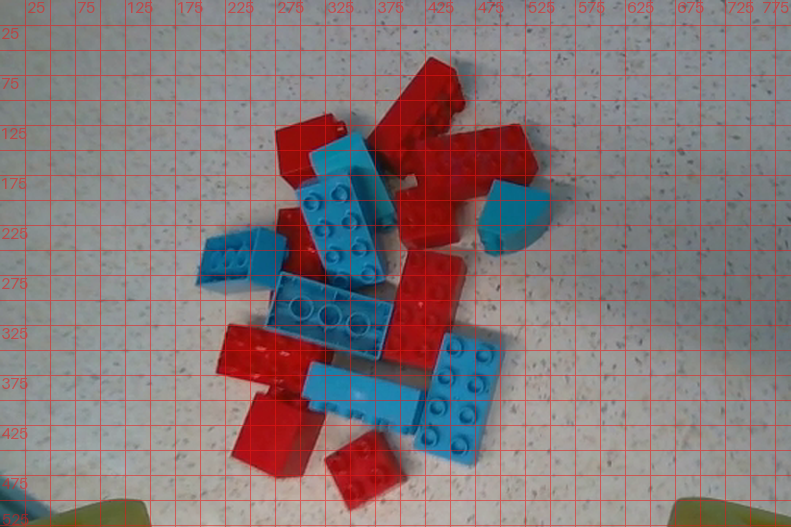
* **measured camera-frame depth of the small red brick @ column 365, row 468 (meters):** 0.301
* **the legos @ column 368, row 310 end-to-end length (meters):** 0.065
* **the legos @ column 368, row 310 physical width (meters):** 0.033
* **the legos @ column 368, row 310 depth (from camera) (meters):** 0.323
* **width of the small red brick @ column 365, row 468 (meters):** 0.035
